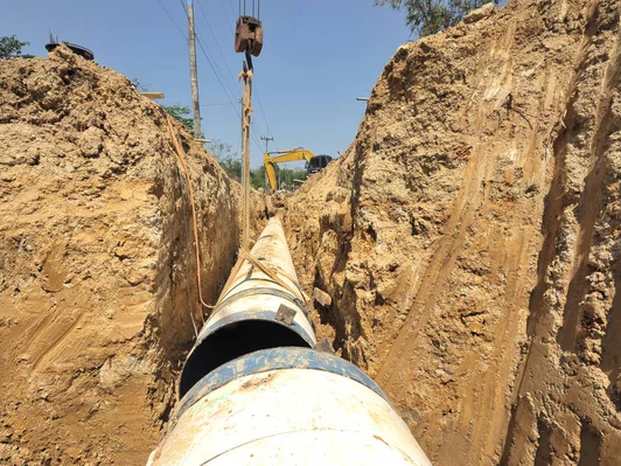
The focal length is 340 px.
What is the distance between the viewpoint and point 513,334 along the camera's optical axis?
2.43 metres

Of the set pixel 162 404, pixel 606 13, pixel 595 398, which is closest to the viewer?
pixel 595 398

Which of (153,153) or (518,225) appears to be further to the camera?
(153,153)

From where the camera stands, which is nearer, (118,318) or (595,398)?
(595,398)

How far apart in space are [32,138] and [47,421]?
2.27 meters

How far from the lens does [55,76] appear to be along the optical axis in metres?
3.08

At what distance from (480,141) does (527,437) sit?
2056 mm

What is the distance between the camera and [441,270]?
8.77ft

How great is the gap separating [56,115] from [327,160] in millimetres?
15344

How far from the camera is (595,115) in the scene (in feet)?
7.33

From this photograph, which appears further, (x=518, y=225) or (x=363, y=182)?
(x=363, y=182)

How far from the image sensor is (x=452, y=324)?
258 cm

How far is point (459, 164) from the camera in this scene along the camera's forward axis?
276 cm

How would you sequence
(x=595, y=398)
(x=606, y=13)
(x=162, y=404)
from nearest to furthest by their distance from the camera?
1. (x=595, y=398)
2. (x=606, y=13)
3. (x=162, y=404)

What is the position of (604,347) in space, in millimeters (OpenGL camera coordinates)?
(1558, -608, -1863)

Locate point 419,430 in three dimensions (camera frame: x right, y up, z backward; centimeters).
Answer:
(81, -147, -257)

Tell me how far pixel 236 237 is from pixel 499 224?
613 cm

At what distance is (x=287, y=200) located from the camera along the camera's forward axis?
13545 mm

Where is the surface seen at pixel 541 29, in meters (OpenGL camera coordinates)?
(1.77, 1.56, -2.69)

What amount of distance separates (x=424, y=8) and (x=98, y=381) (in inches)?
510

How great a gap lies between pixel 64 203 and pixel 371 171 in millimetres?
2638

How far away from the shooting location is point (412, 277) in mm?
2741

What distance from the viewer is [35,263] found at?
262 cm
